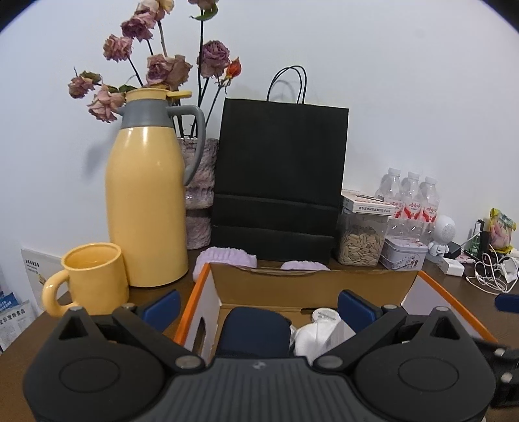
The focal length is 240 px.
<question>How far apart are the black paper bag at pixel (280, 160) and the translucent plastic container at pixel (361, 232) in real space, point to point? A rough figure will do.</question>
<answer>Best guess: 22 centimeters.</answer>
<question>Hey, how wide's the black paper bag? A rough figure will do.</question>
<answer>About 25 centimeters.</answer>
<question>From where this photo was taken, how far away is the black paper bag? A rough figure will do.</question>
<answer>Maybe 45 centimeters.</answer>
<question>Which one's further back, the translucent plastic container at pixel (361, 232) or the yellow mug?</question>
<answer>That's the translucent plastic container.</answer>
